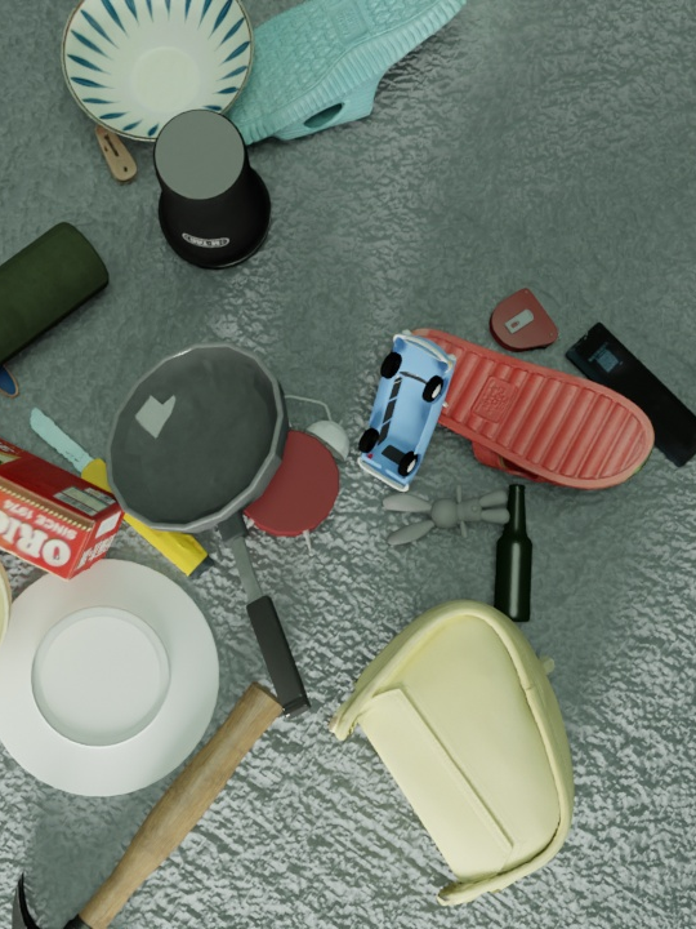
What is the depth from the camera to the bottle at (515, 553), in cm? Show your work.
Opposite edges: (516, 483), (511, 620)
Actual size across the line of sight ≈ 12.3 cm
Apparent size = sqrt((516 - 511)^2 + (620 - 483)^2) = 137 px
Focal length ≈ 1180 px
Depth = focal length * actual size / apparent size = 1180 * 12.3 / 137 = 105.9 cm
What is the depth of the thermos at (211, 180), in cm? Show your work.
Opposite edges: (209, 110), (209, 269)
Actual size across the line of sight ≈ 13.7 cm
Apparent size = 269 - 110 = 159 px
Depth = focal length * actual size / apparent size = 1180 * 13.7 / 159 = 101.7 cm
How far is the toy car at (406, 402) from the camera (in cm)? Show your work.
Opposite edges: (425, 338), (383, 482)
Actual size across the line of sight ≈ 13.0 cm
Apparent size = sqrt((425 - 383)^2 + (482 - 338)^2) = 150 px
Depth = focal length * actual size / apparent size = 1180 * 13.0 / 150 = 102.3 cm
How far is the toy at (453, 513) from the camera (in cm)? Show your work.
Opposite edges: (384, 509), (506, 490)
Actual size across the line of sight ≈ 11.1 cm
Apparent size = sqrt((506 - 384)^2 + (509 - 490)^2) = 123 px
Depth = focal length * actual size / apparent size = 1180 * 11.1 / 123 = 106.5 cm
